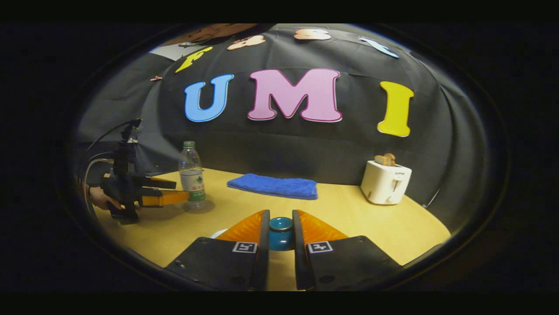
How much further from the lens than the teal lid at x=280, y=226 is the coaster at x=198, y=206? 8.2 inches
How much further from the lens than the bottle at x=191, y=175 is point x=252, y=77? 10.5 inches
How much further from the lens than point x=207, y=238 is point x=369, y=106? 15.8 inches
How much further from the lens than point x=385, y=180 is point x=342, y=120? 7.2 inches
How much further from the lens than point x=191, y=191 is point x=257, y=169? 15.7 inches
Not the pixel distance, the real one: how far is point x=257, y=169 from the coaster at x=198, y=206? 15.8 inches
What's the 3D distance the bottle at x=191, y=175 to point x=252, y=77? 22.7 inches
